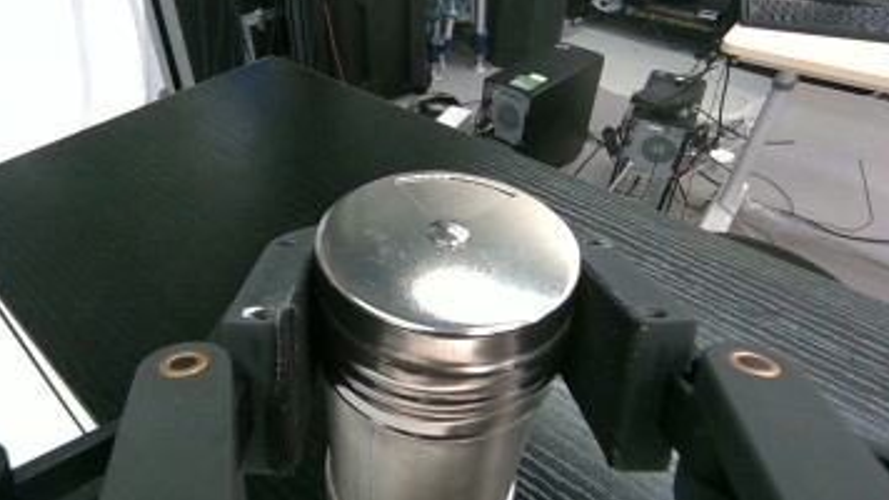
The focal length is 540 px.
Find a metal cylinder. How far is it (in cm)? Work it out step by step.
Position in the image: (448, 256)
Opposite edges: (325, 356), (558, 356)
Apparent size = 558 − 325 = 233 px
True size ≈ 3.3 cm
Distance = focal length × true size / apparent size = 540 × 3.3 / 233 = 7.6 cm
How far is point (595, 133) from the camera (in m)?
1.974
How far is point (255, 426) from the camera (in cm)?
7.2
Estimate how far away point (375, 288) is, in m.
0.072
